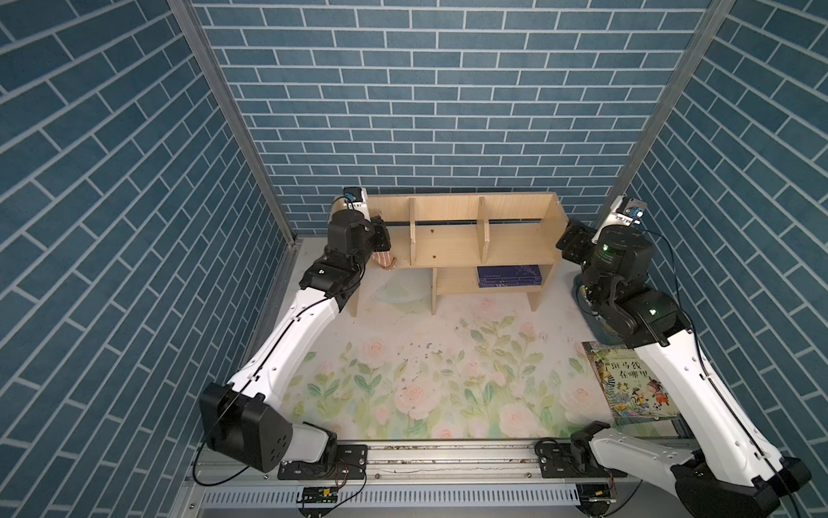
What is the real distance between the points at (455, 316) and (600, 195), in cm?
68.3
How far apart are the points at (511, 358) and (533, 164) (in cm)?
61.3
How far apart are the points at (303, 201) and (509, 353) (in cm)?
87.2
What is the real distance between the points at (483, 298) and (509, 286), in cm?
14.8
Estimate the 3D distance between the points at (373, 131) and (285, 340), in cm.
70.1
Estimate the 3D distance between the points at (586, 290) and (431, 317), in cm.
57.1
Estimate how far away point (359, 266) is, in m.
0.592
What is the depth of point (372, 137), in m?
0.956
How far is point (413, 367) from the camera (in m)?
0.906
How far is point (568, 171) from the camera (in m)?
1.053
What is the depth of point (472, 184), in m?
1.084
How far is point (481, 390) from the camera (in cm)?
86.4
